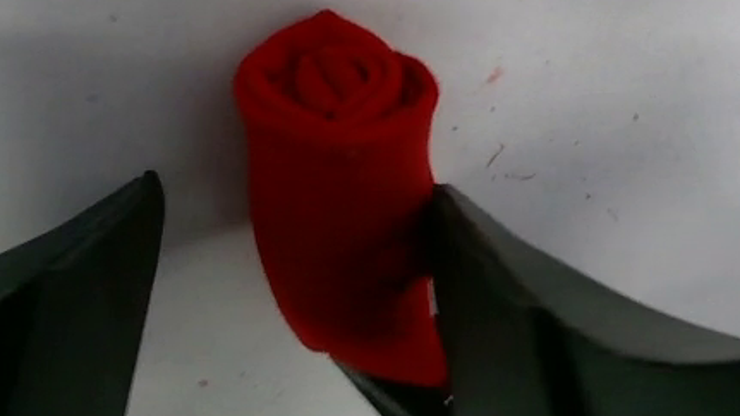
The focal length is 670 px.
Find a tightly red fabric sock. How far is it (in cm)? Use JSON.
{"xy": [335, 107], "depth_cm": 13.1}
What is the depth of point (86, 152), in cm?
14.1
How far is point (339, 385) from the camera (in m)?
0.213
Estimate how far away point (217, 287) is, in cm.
17.3
